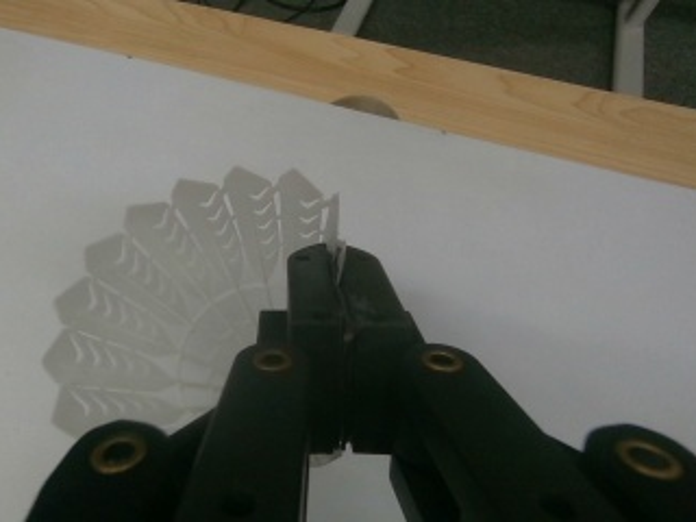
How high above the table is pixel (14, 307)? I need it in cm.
0.0

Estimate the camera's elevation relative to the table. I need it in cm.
19.8

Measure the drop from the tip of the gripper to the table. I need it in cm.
9.6

